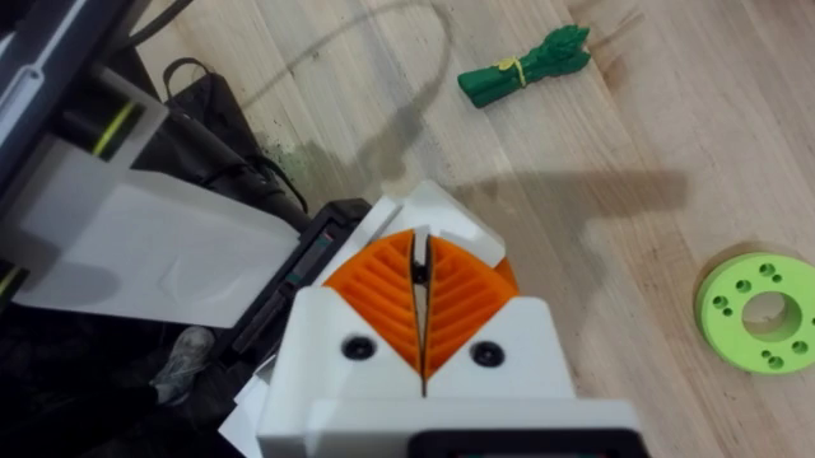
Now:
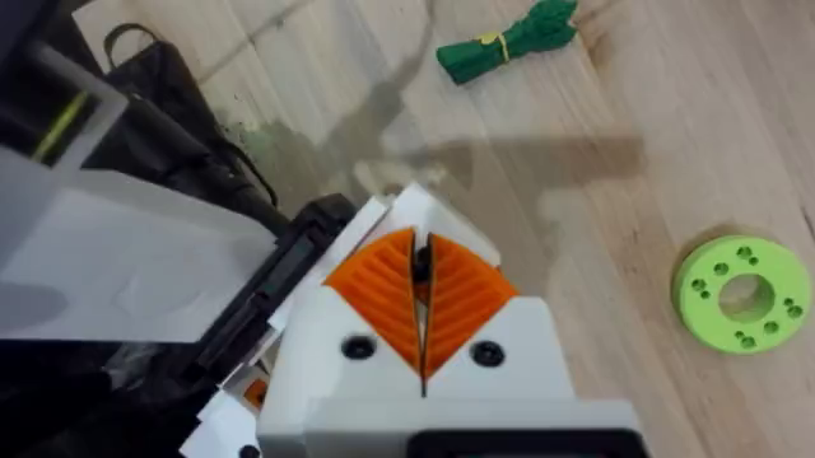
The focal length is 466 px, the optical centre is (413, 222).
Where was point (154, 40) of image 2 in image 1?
[206, 72]
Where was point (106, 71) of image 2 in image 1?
[163, 100]
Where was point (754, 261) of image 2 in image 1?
[778, 278]
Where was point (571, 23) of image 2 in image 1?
[585, 49]
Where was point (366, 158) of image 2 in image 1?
[392, 176]
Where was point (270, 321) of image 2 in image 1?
[290, 312]
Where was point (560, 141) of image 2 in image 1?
[577, 160]
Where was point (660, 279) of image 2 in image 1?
[681, 296]
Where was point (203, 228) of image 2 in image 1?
[235, 222]
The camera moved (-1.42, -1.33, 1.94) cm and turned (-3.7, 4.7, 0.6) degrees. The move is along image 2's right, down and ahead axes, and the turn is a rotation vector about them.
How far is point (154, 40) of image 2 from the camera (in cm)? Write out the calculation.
Match in image 1: (206, 72)
Lens distortion: small
With the camera's turn undone = (206, 72) rotated by (3.7, -4.7, -0.6) degrees = (151, 33)
Shift in y = 33 − 40 = -7 px, too small to triangulate
Estimated depth ≈ 39.1 cm
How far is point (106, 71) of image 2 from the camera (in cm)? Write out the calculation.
Match in image 1: (163, 100)
Lens distortion: small
With the camera's turn undone = (163, 100) rotated by (3.7, -4.7, -0.6) degrees = (104, 63)
Shift in y = 63 − 71 = -8 px, too small to triangulate
Estimated depth ≈ 40.2 cm
